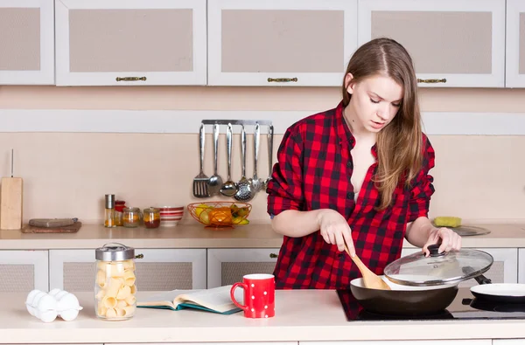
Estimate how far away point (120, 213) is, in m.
3.571
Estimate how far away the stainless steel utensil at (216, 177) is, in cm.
369.1
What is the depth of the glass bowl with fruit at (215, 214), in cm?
351.0
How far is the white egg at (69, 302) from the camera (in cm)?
158.6
